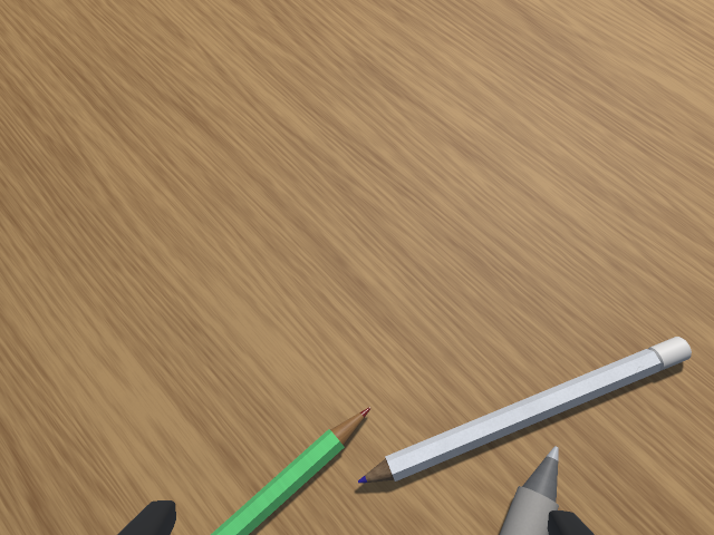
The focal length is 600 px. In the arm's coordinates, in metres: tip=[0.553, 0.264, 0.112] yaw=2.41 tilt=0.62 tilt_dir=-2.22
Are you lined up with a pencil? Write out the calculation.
Pencil: at (529, 411)
Going straight down, the gripper lands at: (381, 524)
Gap right in the picture: about 0.056 m
Gap up in the picture: about 0.041 m
Picture right, in the arm's axes = (cos(yaw), sin(yaw)) = (cos(2.41), sin(2.41)) = (-0.744, 0.668)
Picture up, in the arm's axes = (-sin(yaw), cos(yaw)) = (-0.668, -0.744)
Move = gap right * picture right + gap up * picture up = 0.056 * (-0.744, 0.668) + 0.041 * (-0.668, -0.744) = (-0.069, 0.007) m
New position = tip + move = (0.553, 0.264) + (-0.069, 0.007) = (0.484, 0.271) m
Distance to move = sqrt((-0.069)^2 + 0.007^2) = 0.069 m
Lined up (within 0.02 m)? 0.069 >= 0.02, so no
